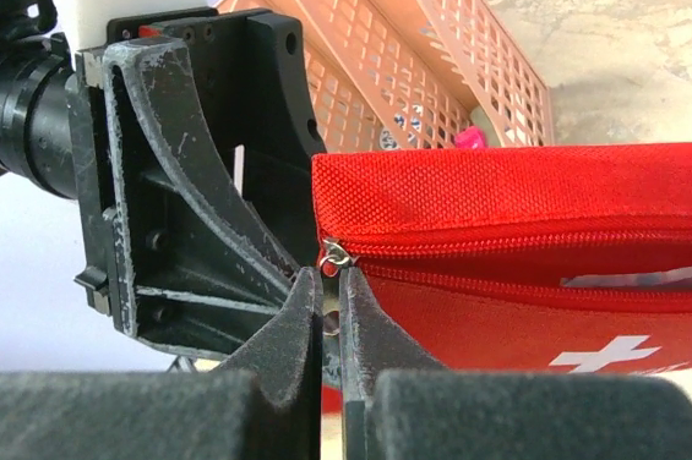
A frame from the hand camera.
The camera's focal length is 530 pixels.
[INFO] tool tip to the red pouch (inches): 1.6
